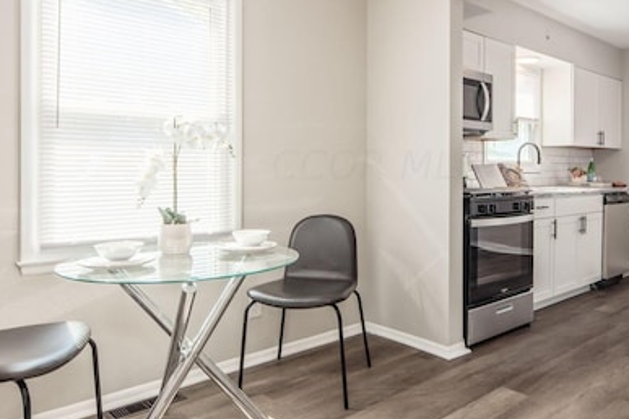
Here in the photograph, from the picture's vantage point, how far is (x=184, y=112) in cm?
288

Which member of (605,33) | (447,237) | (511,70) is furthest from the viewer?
(605,33)

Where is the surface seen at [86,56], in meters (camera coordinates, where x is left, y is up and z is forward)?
(1.06, 0.73, 2.57)

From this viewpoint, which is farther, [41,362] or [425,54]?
[425,54]

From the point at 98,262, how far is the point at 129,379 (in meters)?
0.90

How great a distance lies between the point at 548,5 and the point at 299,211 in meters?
2.82

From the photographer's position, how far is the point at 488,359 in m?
3.16

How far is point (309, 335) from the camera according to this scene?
11.5ft

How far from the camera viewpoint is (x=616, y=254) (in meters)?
4.90

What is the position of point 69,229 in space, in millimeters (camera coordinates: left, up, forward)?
(1106, -81, 2585)

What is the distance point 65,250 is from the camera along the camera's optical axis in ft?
8.45

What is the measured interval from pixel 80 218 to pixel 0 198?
0.32m

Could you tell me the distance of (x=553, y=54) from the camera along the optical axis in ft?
14.9

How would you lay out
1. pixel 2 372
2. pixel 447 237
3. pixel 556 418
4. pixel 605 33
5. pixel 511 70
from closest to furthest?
1. pixel 2 372
2. pixel 556 418
3. pixel 447 237
4. pixel 511 70
5. pixel 605 33

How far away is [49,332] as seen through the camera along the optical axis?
2218 mm

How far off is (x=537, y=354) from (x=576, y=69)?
3052mm

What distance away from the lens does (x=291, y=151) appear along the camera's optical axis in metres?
3.31

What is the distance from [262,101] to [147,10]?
78 cm

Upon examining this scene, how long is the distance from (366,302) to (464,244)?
0.85 meters

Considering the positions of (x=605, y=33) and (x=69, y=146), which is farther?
(x=605, y=33)

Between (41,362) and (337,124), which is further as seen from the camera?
(337,124)

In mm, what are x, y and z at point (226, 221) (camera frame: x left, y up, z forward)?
(484, -60, 3098)

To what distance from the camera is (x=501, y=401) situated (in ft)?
8.53
